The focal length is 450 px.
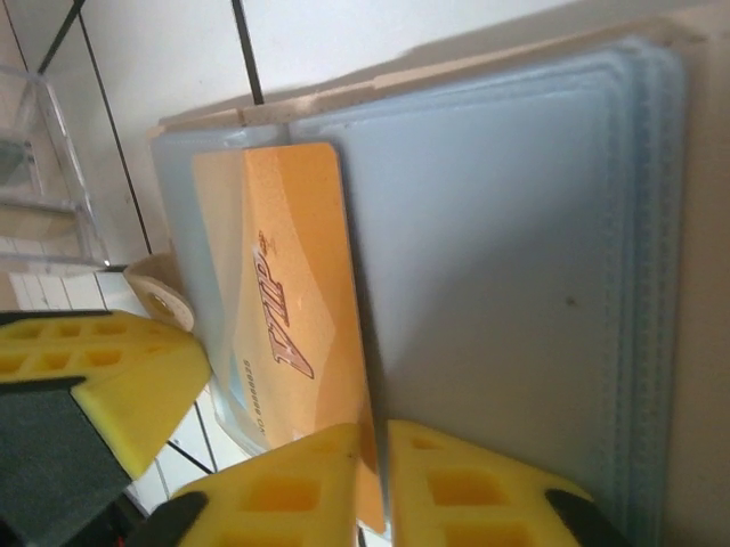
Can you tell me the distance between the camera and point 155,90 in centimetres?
13.7

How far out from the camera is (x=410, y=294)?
77 millimetres

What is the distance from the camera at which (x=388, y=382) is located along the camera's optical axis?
8.6 centimetres

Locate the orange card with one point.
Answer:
(286, 331)

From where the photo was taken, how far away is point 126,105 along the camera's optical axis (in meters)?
0.157

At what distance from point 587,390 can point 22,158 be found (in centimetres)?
25.7

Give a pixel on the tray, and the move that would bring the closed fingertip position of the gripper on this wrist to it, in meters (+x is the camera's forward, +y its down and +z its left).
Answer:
(40, 137), offset (0.129, -0.105, 0.163)

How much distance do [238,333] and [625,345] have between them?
0.301 feet

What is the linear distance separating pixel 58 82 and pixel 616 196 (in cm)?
23.9

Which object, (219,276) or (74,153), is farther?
(74,153)

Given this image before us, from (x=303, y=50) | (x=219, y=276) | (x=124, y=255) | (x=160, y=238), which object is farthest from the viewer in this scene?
(x=124, y=255)

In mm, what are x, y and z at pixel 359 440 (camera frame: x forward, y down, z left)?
(86, 31, 1)

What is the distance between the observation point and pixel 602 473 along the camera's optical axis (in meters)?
0.063

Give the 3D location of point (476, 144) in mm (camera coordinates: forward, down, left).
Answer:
(61, -18, -15)

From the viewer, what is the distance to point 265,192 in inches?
3.46

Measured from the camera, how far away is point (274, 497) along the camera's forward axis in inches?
2.78

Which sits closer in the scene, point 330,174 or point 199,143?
point 330,174

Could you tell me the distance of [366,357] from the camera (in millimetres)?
89

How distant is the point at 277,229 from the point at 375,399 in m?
0.039
